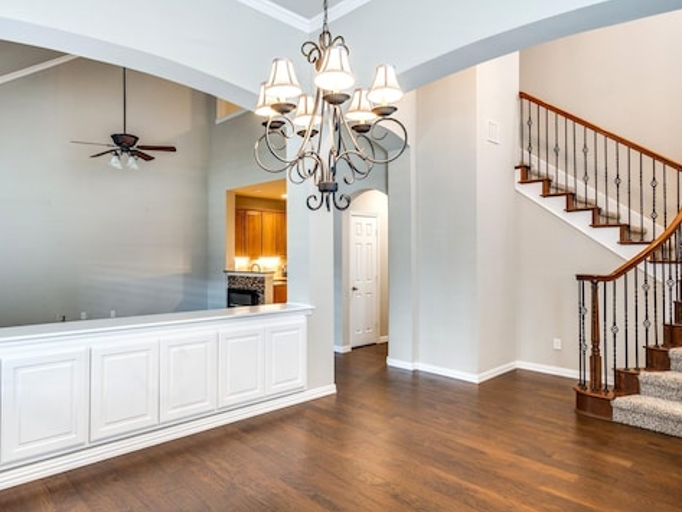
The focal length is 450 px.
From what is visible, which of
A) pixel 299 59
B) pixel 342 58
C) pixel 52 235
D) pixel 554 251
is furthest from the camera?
pixel 52 235

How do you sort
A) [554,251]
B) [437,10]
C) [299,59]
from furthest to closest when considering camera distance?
[554,251] → [299,59] → [437,10]

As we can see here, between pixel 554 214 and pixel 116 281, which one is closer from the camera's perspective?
pixel 554 214

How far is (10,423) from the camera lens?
2628 mm

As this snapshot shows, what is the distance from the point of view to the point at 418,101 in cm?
571

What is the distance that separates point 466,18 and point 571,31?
681 millimetres

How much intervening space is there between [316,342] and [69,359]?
2.24 m

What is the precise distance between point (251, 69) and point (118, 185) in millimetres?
5153

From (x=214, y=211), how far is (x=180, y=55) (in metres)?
5.78

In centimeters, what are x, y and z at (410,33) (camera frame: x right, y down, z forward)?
(53, -174, 357)

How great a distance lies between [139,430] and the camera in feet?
10.5

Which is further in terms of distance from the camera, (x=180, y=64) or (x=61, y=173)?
(x=61, y=173)

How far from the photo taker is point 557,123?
6.12 m

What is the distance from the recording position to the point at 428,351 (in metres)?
5.62

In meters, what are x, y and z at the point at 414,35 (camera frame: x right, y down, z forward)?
(0.56, -1.71, 3.54)

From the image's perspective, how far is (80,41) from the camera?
9.62ft

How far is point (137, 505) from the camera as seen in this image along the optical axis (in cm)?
250

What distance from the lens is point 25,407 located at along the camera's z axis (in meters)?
2.68

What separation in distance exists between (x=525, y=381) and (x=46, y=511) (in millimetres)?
4630

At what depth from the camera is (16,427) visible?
2651 mm

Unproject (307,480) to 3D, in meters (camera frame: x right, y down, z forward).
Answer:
(-0.21, 1.39, 2.83)

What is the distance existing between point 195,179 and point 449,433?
7072 millimetres
